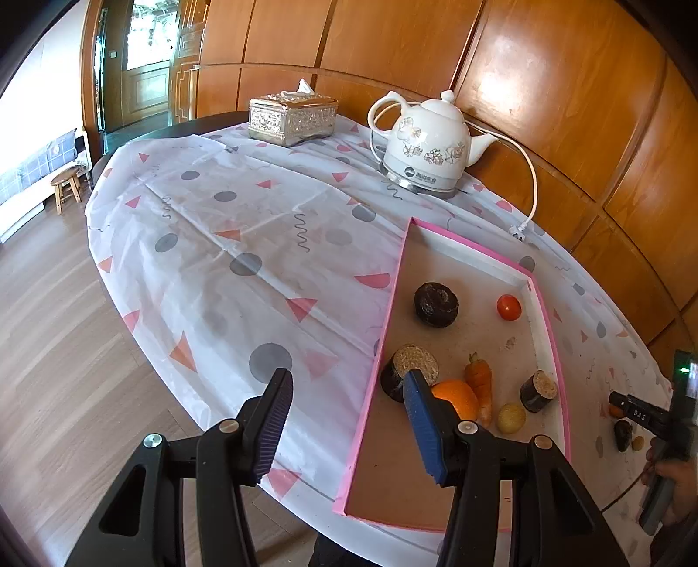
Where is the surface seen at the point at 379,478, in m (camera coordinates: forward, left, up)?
(0.144, -0.021, -0.111)

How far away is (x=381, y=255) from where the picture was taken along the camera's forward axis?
292 millimetres

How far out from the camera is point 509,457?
0.06 metres

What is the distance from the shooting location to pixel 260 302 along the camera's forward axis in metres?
0.21

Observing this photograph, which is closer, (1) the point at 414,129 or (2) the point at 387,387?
(2) the point at 387,387

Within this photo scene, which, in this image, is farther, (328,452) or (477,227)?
(477,227)

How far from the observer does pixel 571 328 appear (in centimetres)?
30.9

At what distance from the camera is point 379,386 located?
0.19 metres

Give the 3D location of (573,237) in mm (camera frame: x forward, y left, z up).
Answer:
(412, -490, 143)

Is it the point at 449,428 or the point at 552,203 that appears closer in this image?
the point at 449,428

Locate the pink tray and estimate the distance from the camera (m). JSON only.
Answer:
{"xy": [537, 301], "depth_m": 0.270}

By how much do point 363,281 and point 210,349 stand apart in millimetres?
152

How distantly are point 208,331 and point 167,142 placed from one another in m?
0.49

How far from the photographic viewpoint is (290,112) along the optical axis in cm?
40.4

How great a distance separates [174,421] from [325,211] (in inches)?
30.55

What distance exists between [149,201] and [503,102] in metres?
0.65

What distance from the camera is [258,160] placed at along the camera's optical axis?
0.39 m

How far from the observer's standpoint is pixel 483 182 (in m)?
0.48
